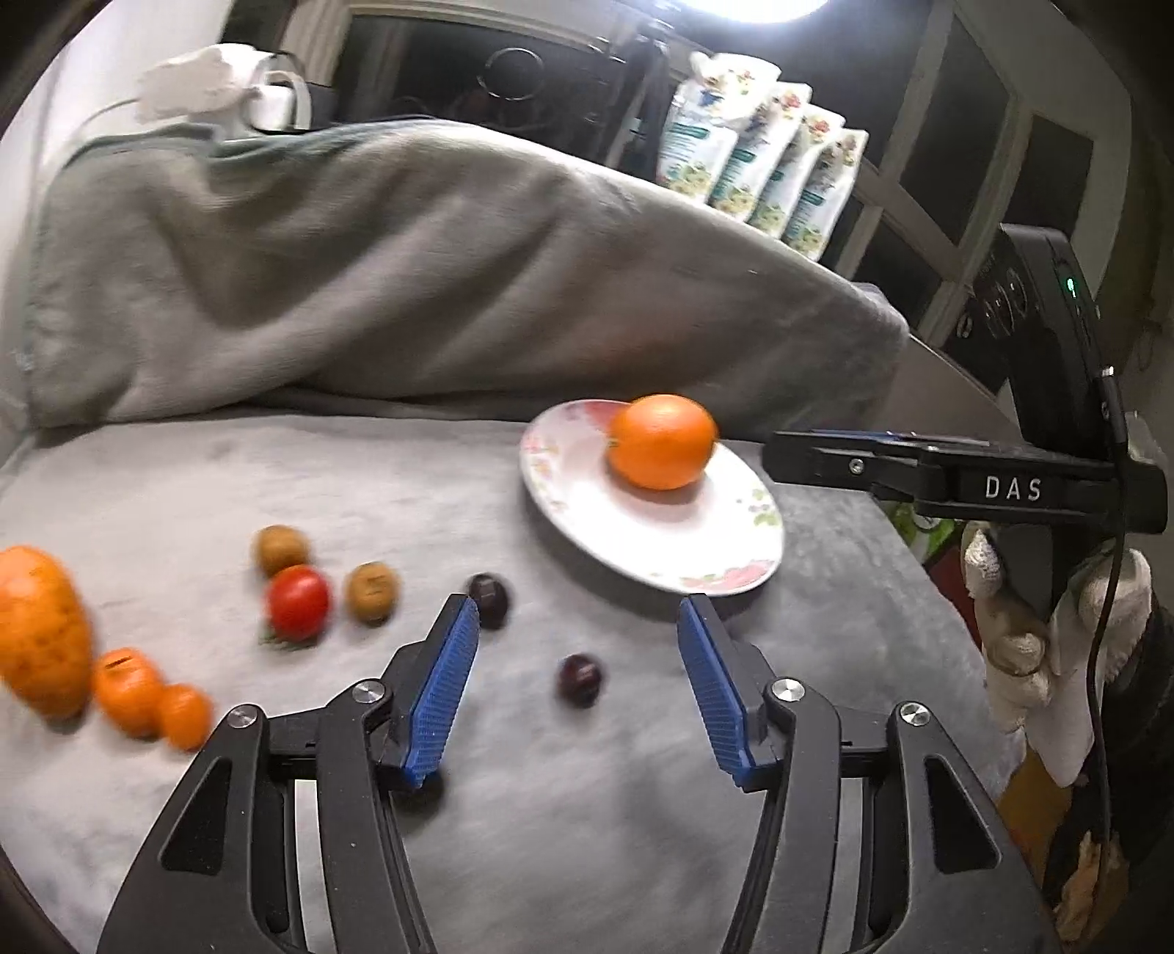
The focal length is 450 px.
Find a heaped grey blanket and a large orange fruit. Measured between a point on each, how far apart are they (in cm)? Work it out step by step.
Heaped grey blanket: at (446, 269), depth ≈ 24.0 cm
Large orange fruit: at (662, 439), depth ≈ 27.9 cm
Difference in the image plane ≈ 16.5 cm
Depth difference = 27.9 − 24.0 = 3.9 cm
Distance = √(difference in the image plane² + depth difference²) = √(16.5² + 3.9²) = 17.0 cm
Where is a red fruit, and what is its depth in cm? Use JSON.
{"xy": [299, 591], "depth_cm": 15.8}
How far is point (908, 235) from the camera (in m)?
1.100
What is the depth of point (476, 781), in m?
0.147
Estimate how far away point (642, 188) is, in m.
0.255
